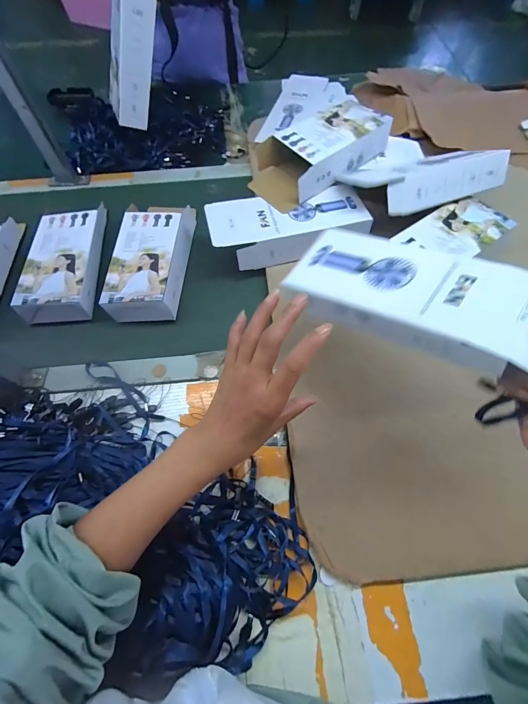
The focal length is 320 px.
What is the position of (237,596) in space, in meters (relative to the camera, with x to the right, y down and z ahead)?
(-0.028, 0.260, 0.349)

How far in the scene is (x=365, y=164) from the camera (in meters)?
0.57

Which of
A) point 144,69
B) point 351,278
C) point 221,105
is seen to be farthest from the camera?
point 221,105

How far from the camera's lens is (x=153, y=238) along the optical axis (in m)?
0.52

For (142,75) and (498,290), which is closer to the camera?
(498,290)

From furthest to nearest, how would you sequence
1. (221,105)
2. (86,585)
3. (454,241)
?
1. (221,105)
2. (454,241)
3. (86,585)

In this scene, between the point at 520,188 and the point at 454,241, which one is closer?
the point at 454,241

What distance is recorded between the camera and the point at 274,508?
0.39 meters

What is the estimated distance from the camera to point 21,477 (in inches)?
13.89

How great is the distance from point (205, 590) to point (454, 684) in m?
0.26

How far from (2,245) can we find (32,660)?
0.57 metres

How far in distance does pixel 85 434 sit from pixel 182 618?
0.23 m

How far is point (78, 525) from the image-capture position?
277 millimetres

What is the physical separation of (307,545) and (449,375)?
26.1cm

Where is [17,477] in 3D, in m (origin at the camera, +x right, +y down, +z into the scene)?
(-0.270, 0.138, 0.353)

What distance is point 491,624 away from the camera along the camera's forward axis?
13.07 inches

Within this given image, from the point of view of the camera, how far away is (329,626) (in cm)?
34.9

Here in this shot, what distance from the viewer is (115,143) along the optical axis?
647 mm

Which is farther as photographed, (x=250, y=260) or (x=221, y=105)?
(x=221, y=105)

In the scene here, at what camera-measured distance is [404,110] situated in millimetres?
664

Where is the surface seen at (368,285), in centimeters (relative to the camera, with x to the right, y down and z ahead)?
(10.6, -6.8, 32.6)

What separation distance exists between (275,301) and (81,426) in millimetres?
309

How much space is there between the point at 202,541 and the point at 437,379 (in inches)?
12.95
